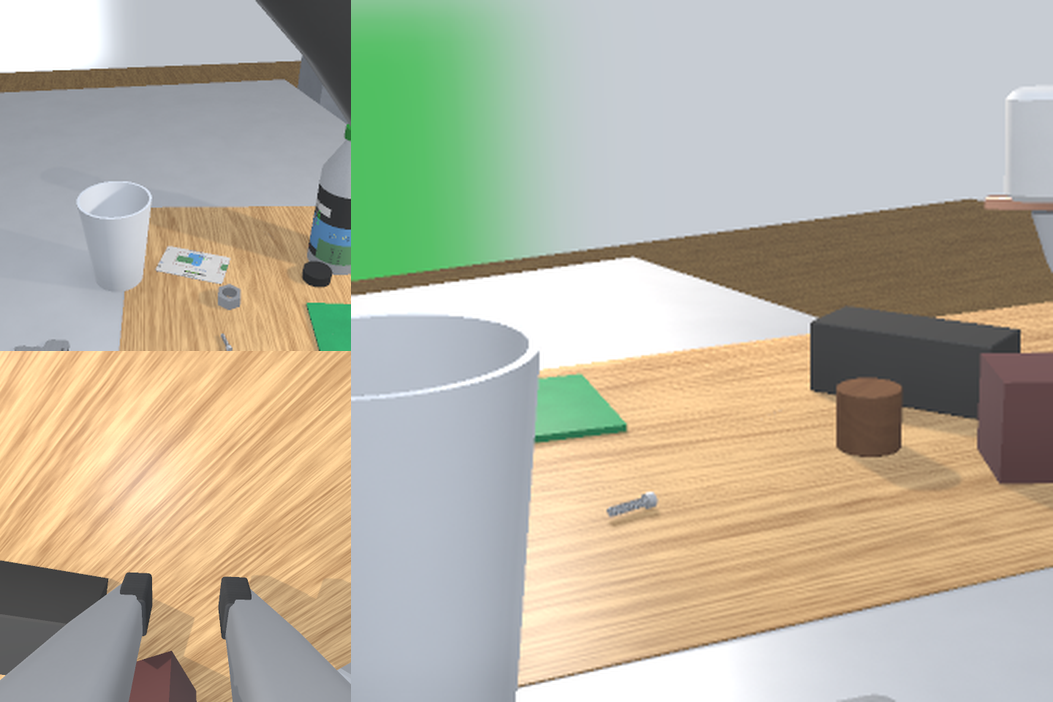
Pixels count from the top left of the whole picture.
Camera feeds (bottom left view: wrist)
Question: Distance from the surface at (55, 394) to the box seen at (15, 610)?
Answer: About 9.4 cm

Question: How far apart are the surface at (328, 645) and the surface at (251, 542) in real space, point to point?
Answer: About 9.7 cm

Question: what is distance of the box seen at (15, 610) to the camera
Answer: About 12.0 cm

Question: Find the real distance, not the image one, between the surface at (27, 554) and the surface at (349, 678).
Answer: About 22.7 cm

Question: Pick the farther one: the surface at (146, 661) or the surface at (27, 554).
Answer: The surface at (146, 661)

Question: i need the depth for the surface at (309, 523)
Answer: About 13.3 cm

